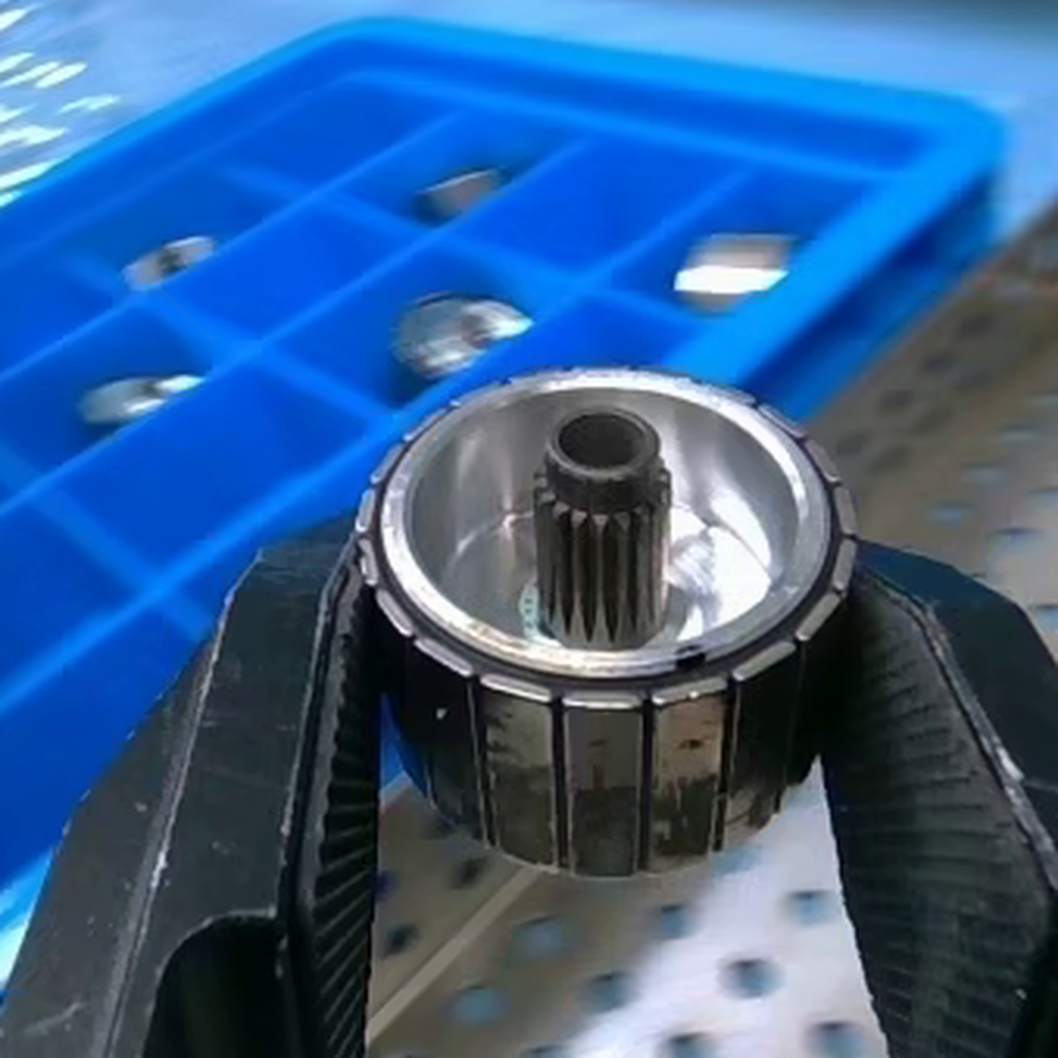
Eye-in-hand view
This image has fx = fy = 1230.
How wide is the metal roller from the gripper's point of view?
Looks like 2.9cm.
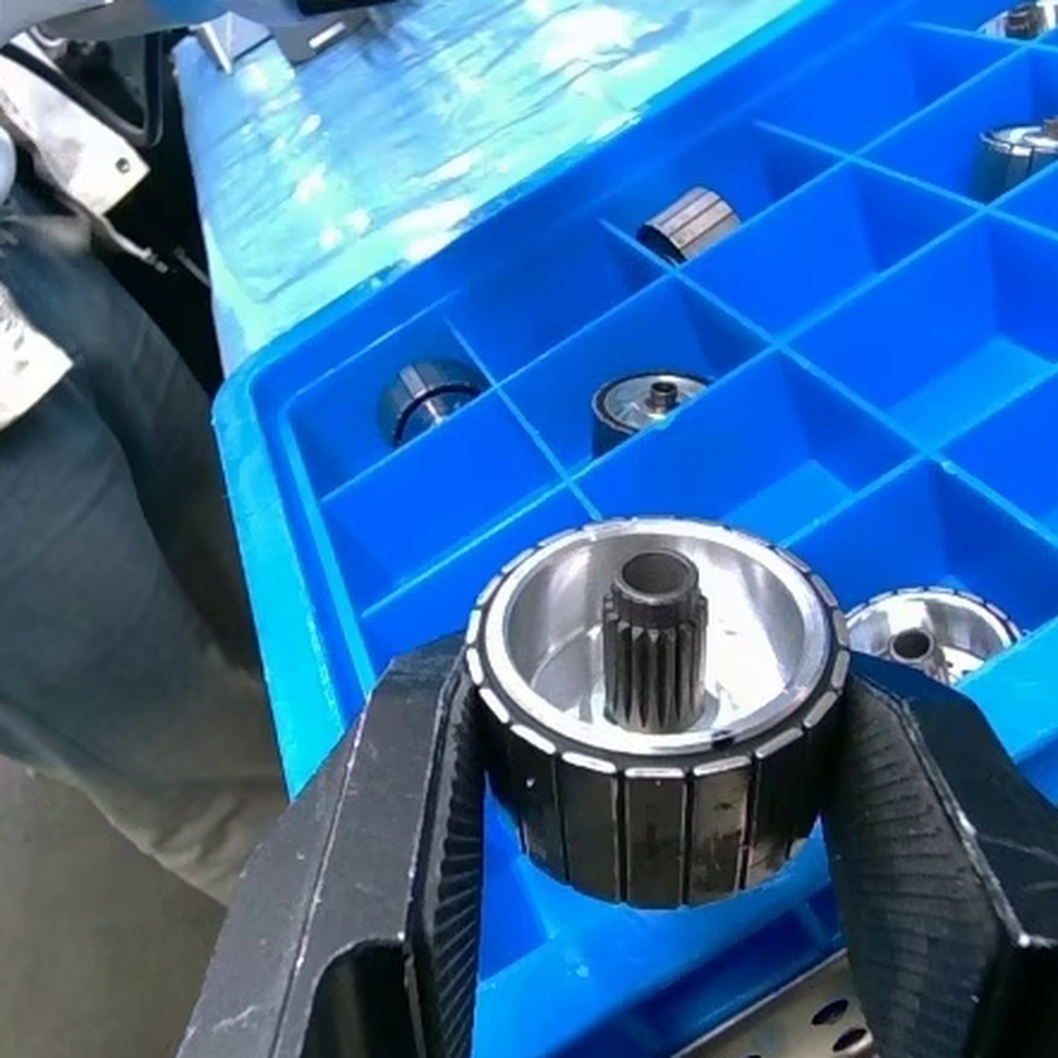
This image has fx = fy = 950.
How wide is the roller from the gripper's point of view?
Looks like 3.2cm.
